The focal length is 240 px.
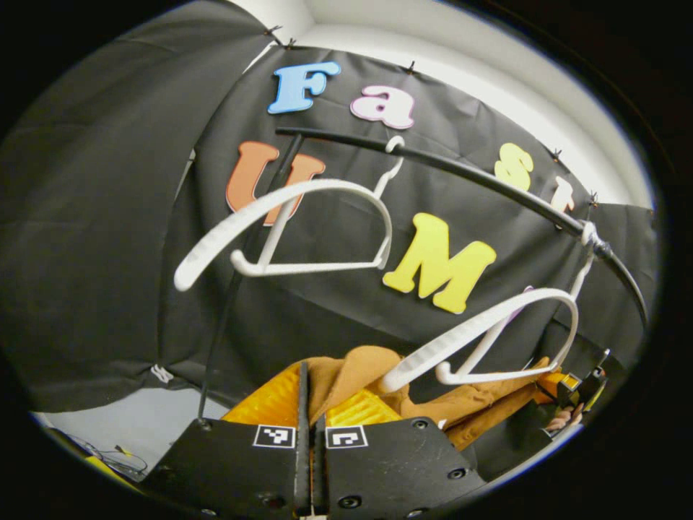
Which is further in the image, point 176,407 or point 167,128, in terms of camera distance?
point 176,407

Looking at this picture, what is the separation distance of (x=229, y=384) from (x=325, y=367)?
3.309ft

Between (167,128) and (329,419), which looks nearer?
(329,419)

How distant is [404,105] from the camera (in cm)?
60.3

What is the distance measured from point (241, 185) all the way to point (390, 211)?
18.87 inches

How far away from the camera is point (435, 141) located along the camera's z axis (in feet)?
2.041

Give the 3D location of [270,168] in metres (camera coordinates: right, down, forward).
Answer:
(-0.233, -0.333, 0.646)

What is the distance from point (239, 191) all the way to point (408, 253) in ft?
1.889

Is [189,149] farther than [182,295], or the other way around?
[182,295]

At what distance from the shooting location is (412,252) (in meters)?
0.663

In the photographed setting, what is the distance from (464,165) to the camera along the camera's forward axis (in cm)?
19.2

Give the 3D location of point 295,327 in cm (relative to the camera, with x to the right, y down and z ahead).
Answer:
(-16.4, 25.5, 71.2)

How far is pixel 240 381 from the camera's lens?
0.782 metres

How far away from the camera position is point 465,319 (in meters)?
0.692

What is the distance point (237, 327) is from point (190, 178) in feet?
2.085

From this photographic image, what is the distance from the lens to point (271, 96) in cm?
59.6

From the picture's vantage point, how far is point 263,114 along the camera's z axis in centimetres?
60.7
